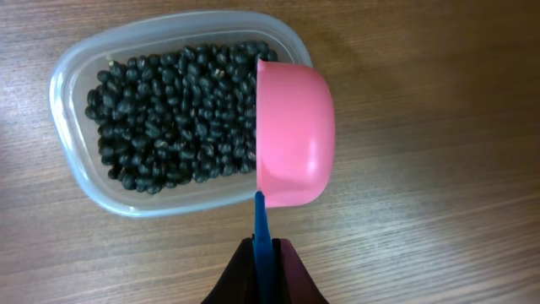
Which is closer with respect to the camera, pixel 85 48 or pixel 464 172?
pixel 85 48

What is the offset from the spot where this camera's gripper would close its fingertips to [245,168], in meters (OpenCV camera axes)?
(-0.016, -0.022, 0.106)

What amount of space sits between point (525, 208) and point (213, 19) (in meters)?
0.397

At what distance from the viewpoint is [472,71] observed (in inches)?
10.51

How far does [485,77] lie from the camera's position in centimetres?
27.0

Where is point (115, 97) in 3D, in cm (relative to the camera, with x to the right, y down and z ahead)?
(-10.1, -3.6, 18.0)

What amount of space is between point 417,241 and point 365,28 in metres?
0.238

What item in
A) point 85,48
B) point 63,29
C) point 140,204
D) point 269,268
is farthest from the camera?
point 63,29

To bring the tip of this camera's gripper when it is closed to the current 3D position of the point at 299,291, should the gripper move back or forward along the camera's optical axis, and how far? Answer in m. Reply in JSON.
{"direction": "back", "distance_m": 0.035}

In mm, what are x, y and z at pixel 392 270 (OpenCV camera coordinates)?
(146, 138, 315)

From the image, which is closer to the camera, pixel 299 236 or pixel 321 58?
pixel 321 58

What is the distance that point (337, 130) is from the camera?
0.263 m

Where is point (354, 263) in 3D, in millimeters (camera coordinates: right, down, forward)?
(98, 126, 305)

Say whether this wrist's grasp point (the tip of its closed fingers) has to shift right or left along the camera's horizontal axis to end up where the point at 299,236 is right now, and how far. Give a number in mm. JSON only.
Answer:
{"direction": "right", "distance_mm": 35}

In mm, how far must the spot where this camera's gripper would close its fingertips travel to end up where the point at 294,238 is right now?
202

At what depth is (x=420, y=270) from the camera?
12.63 inches

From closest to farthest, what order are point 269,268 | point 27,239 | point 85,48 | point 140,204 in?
point 269,268 → point 85,48 → point 140,204 → point 27,239

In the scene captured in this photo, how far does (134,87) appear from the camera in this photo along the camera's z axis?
18.4 centimetres

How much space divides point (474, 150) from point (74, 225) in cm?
40.8

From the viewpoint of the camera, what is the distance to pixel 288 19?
0.233 metres

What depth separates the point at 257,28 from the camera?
16.7 cm

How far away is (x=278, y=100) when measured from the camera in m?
0.117

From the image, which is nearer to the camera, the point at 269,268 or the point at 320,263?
the point at 269,268

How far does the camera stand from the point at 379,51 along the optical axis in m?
0.250

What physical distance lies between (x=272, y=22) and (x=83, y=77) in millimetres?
121

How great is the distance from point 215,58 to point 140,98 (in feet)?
0.191

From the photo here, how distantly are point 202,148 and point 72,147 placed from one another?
0.079m
